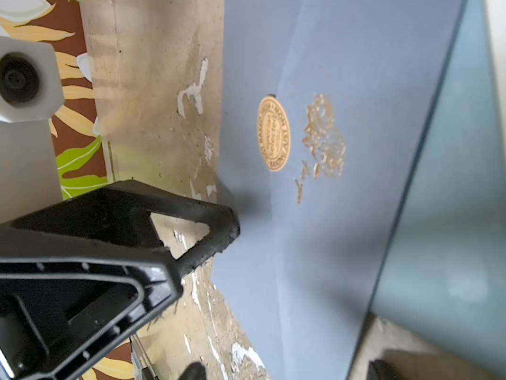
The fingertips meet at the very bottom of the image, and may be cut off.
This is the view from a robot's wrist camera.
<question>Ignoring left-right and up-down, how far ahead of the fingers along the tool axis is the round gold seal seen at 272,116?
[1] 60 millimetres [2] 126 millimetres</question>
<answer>1</answer>
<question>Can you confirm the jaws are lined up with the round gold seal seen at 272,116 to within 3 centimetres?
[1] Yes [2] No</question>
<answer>2</answer>
